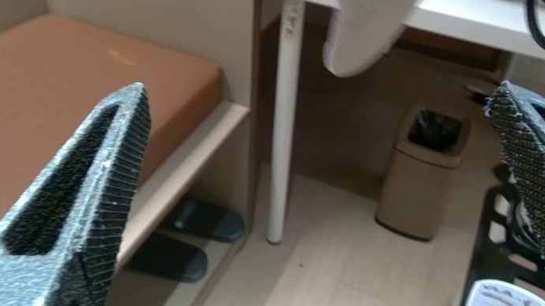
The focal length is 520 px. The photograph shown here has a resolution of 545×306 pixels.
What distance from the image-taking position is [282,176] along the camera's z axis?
115.9cm

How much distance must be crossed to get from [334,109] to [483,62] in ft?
2.235

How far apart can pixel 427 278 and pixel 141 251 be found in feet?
2.209

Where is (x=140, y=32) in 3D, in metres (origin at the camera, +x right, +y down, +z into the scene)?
(-0.272, -0.247, 1.049)

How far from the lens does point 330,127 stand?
1655 millimetres

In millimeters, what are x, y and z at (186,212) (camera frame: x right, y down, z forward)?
(-205, 136, 1234)

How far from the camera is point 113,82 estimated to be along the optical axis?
3.014ft

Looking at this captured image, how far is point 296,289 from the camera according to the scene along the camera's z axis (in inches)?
47.77

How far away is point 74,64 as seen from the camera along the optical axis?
0.952 meters

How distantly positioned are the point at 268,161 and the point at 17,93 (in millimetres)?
604

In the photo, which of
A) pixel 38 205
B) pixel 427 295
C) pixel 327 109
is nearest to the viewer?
pixel 38 205

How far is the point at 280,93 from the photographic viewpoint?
1.023m

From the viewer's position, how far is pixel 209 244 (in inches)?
47.39

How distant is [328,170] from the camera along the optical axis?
4.940ft

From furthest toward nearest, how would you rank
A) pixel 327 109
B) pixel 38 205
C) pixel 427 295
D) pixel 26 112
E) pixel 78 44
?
pixel 327 109, pixel 427 295, pixel 78 44, pixel 26 112, pixel 38 205

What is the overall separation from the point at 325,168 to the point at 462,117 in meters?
0.414

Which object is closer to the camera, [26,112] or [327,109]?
[26,112]

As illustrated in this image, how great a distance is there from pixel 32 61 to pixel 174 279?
530 mm

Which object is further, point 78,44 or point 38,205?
point 78,44

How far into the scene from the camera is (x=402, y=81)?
1896mm

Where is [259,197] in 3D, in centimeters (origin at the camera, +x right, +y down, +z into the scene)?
(-3.7, 11.1, 133.4)

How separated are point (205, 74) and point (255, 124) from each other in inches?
7.05

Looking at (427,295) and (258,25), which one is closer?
(258,25)
